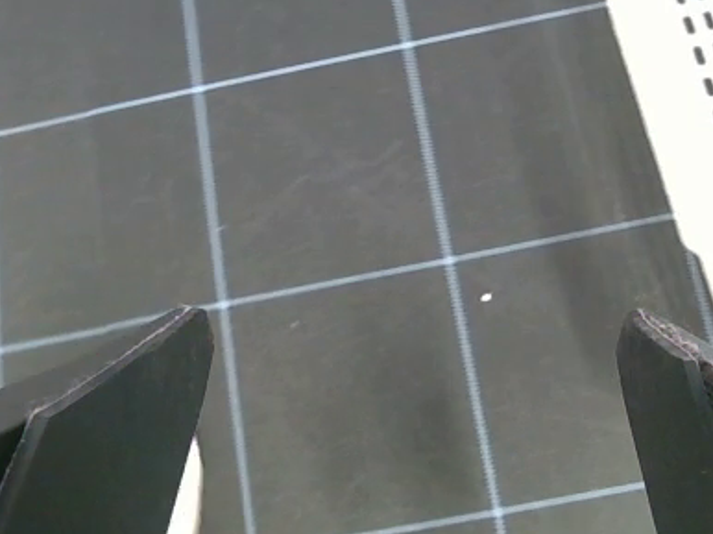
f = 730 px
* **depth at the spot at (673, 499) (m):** 0.12
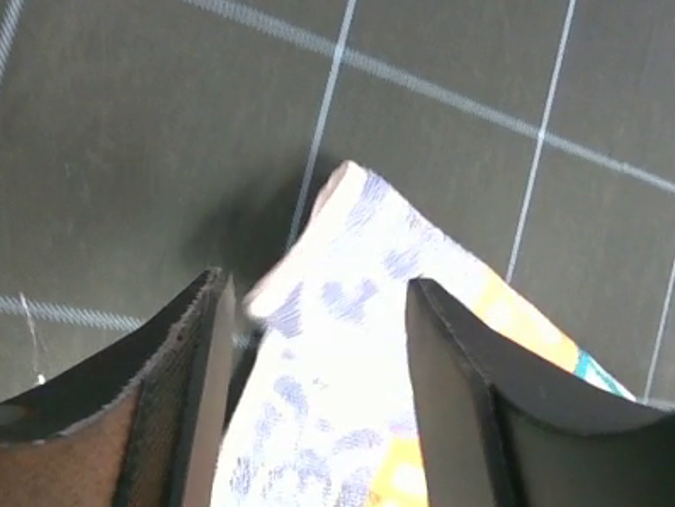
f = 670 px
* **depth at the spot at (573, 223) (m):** 0.30
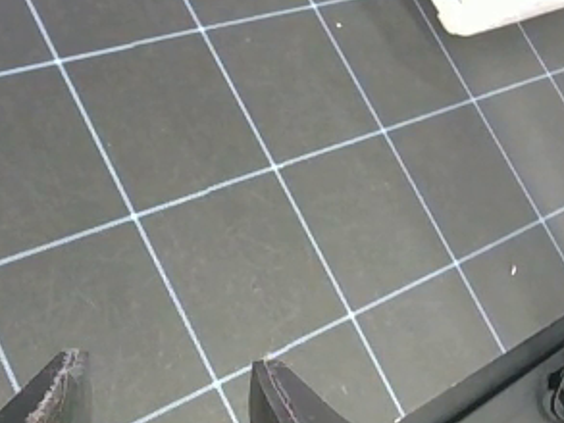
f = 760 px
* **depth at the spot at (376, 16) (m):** 0.62
